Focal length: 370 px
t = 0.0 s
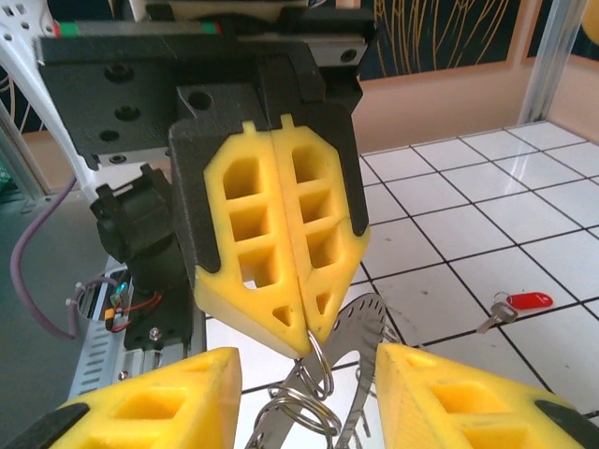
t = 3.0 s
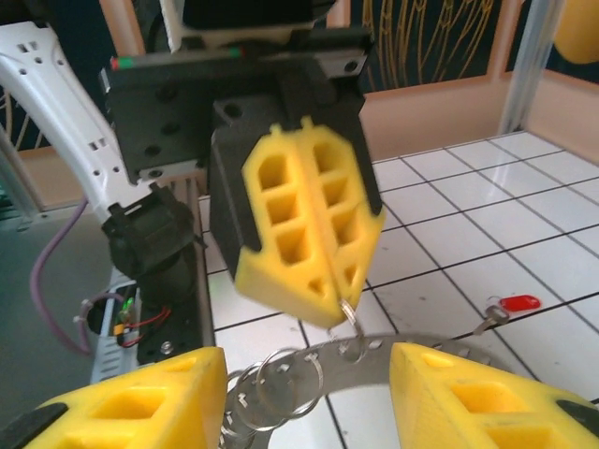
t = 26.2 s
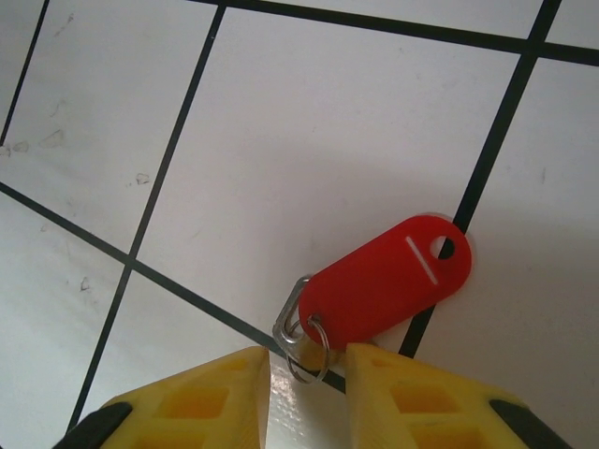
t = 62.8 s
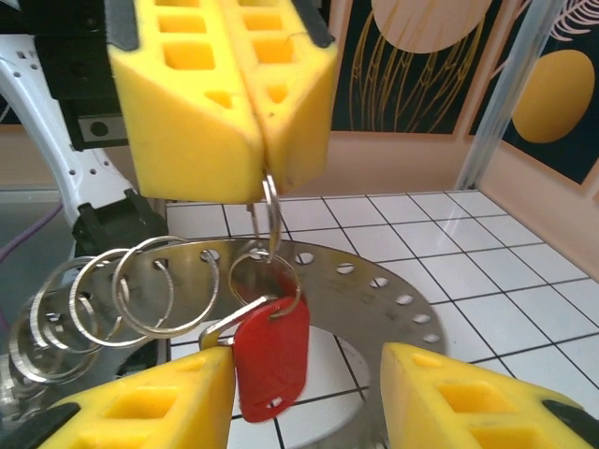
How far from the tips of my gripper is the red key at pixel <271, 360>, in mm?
11 millimetres

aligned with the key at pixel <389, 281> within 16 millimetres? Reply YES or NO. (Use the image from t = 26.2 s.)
NO

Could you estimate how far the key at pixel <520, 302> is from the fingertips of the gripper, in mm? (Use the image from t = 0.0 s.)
387 millimetres

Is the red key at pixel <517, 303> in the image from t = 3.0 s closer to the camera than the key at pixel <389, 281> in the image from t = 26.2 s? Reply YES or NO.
NO

